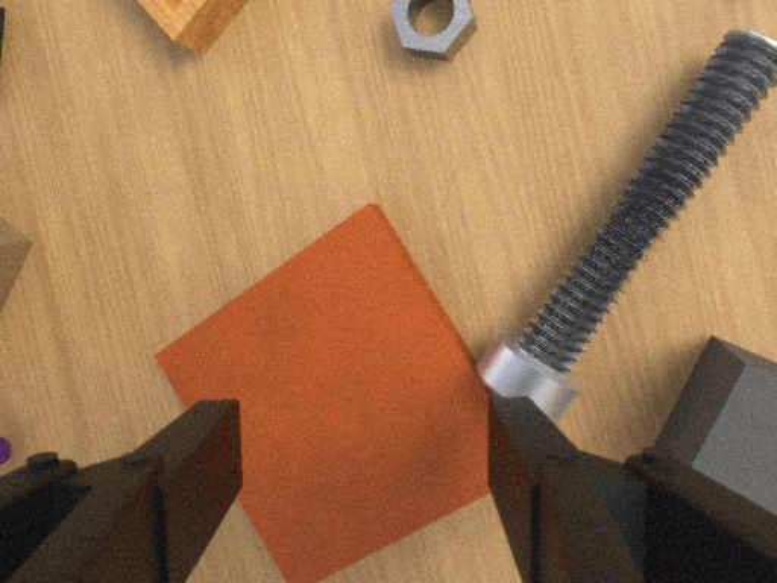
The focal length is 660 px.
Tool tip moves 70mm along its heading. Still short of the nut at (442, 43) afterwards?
No.
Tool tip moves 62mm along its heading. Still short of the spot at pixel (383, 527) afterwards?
No.
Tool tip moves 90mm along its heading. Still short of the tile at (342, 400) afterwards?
No.
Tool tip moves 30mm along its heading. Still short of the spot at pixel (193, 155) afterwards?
Yes.
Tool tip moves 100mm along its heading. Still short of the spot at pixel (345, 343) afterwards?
No.
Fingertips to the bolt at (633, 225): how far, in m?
0.08m.
